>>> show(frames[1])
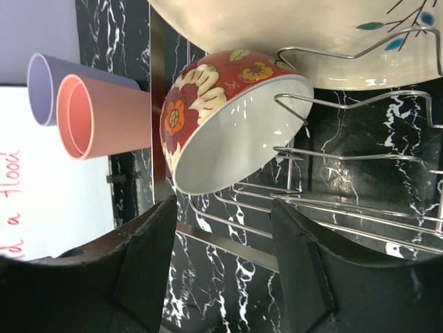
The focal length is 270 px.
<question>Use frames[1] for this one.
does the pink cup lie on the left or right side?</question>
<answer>Left</answer>
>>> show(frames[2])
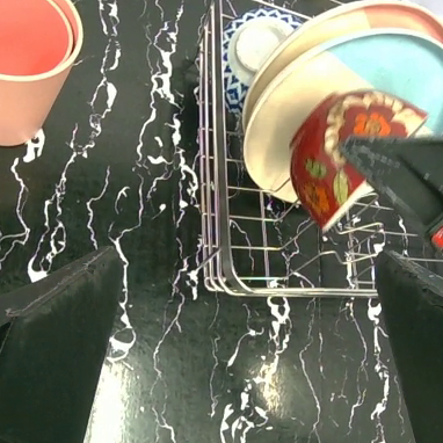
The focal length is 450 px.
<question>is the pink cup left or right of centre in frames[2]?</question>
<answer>Left</answer>
